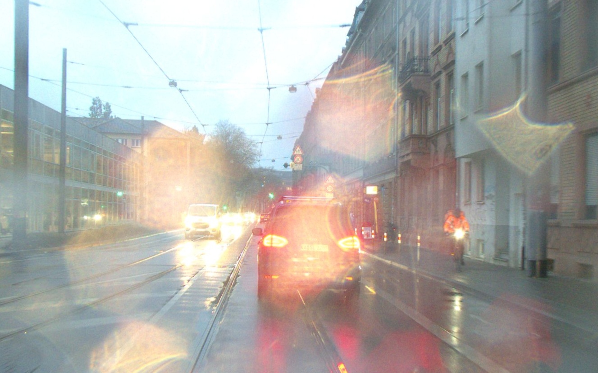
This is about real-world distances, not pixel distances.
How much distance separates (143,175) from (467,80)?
53.2 m

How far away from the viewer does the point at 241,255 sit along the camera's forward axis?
1185cm

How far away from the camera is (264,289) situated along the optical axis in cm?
1174

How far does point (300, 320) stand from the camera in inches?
459

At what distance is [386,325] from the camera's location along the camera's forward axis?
11.7 metres

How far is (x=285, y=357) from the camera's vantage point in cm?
1157

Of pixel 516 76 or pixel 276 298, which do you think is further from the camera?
pixel 516 76

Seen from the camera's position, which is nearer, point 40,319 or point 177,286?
point 40,319

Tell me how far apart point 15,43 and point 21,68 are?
92 cm

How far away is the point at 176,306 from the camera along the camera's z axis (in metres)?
11.7

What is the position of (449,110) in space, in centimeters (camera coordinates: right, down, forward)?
(621, -300, 3000)

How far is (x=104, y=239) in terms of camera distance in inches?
1392

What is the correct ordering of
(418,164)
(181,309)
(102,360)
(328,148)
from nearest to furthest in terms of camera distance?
(102,360)
(181,309)
(418,164)
(328,148)

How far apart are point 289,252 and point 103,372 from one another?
5277 millimetres

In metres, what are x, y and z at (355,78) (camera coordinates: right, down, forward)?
(4.61, -8.46, 59.86)

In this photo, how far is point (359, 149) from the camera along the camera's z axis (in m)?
57.3

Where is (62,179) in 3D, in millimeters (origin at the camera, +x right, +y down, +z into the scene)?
(-14173, -384, 43833)

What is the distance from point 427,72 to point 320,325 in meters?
24.3

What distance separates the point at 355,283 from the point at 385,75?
3476cm

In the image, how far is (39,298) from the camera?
12.7m

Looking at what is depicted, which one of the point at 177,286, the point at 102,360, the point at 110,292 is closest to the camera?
the point at 102,360

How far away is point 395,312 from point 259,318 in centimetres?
221

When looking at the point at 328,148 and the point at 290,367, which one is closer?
the point at 290,367
